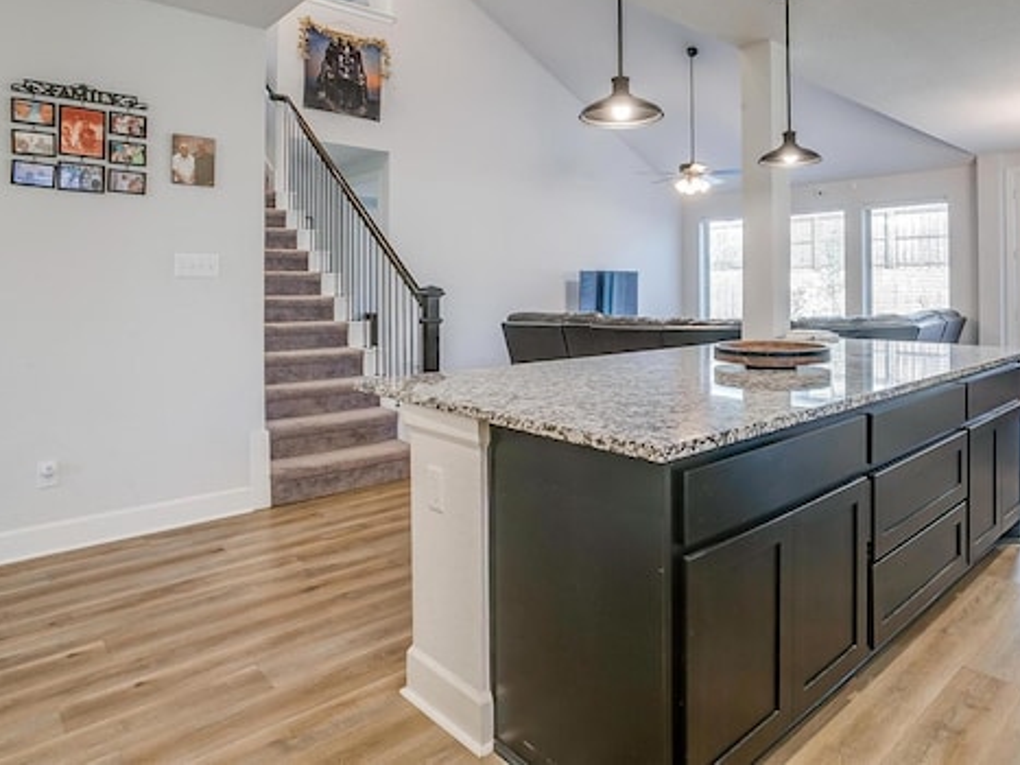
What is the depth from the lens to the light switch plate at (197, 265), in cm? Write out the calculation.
Opposite edges: (174, 265), (219, 266)
Physical size across the view: about 22.3 cm
Size in the image = sqrt((219 - 174)^2 + (266 - 265)^2) = 45 px
Focal length: about 680 px
Depth = focal length * physical size / size in the image = 680 * 22.3 / 45 = 337.0 cm
